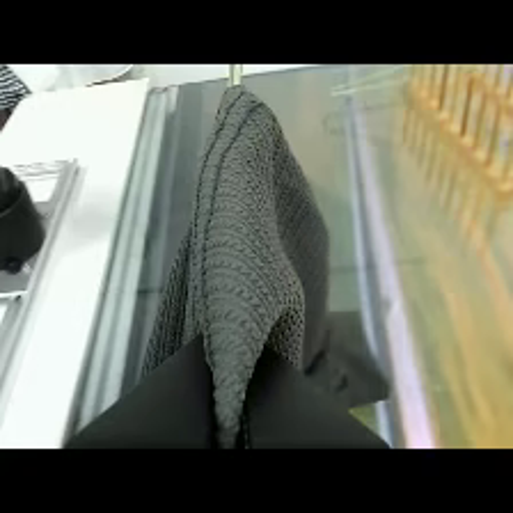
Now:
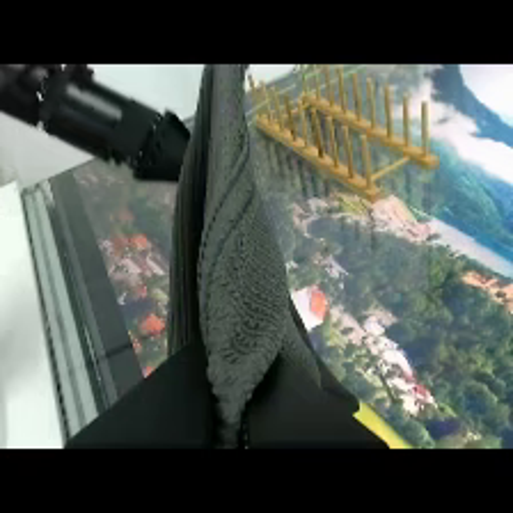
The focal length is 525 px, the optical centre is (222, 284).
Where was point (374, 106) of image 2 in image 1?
out of view
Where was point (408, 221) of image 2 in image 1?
out of view
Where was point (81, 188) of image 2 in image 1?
[204, 103]
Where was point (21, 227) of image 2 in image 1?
[135, 122]
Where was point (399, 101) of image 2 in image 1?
out of view
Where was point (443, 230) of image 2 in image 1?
out of view
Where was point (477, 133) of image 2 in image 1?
out of view
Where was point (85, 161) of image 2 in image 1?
[219, 80]
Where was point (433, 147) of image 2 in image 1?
out of view
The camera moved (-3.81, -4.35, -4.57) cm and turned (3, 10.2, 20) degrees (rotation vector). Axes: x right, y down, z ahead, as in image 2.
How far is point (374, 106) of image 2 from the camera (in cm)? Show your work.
Match in image 1: out of view, so can't triangulate
Estimated depth ≈ 94.6 cm
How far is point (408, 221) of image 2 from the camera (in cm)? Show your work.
Match in image 1: out of view, so can't triangulate
Estimated depth ≈ 71.3 cm
